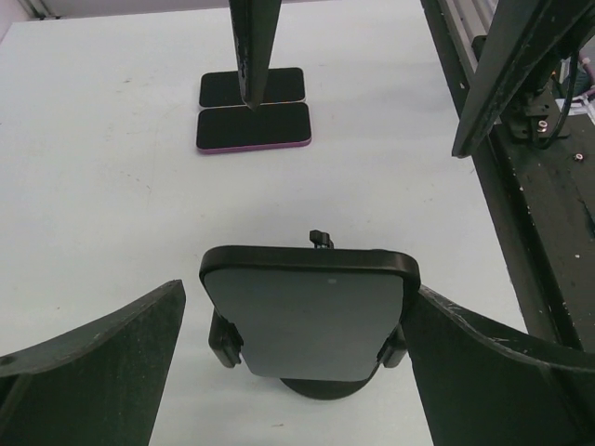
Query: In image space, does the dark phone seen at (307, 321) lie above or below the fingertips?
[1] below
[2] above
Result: [1]
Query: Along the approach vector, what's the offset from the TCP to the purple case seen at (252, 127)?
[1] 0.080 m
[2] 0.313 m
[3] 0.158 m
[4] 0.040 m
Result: [2]
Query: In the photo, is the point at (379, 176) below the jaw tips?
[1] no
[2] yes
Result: [1]
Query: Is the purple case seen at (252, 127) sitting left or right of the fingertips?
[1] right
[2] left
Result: [2]
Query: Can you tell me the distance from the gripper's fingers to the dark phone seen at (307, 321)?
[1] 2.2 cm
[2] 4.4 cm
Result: [1]
